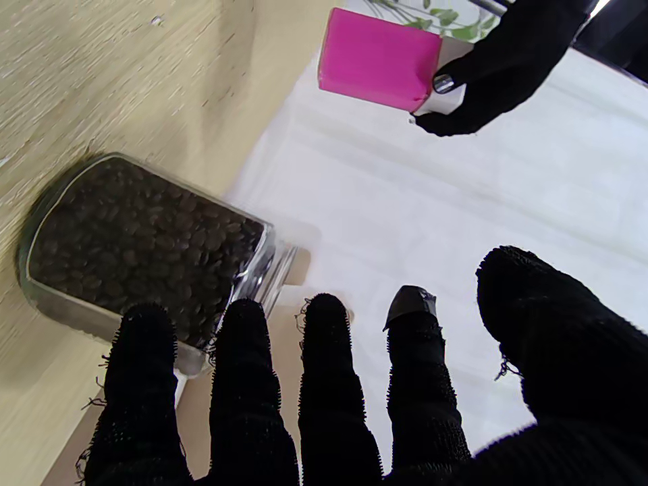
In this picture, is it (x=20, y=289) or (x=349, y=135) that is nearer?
(x=20, y=289)

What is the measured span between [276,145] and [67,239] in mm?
526

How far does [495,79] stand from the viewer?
1.045 feet

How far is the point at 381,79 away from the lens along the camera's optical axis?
313mm

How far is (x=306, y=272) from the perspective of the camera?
614 mm

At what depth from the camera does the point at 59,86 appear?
182 millimetres

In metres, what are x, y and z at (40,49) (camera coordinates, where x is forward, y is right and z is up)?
(0.163, -0.124, 0.085)

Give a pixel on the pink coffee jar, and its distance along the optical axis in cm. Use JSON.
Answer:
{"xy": [377, 68], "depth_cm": 31.1}

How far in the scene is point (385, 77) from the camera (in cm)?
31.3

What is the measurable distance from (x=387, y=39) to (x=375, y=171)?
16.28 inches

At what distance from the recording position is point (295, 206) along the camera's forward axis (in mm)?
655

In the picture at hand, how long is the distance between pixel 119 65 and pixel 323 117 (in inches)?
22.09

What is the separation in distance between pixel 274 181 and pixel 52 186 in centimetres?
46.6

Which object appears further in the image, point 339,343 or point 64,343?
point 64,343

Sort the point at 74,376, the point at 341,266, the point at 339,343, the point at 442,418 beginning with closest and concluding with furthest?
the point at 442,418
the point at 339,343
the point at 74,376
the point at 341,266

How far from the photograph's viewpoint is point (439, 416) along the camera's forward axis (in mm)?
104

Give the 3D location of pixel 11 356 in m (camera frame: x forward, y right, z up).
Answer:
(0.247, -0.207, -0.075)

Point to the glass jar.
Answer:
(138, 243)

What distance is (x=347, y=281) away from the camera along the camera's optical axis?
24.45 inches
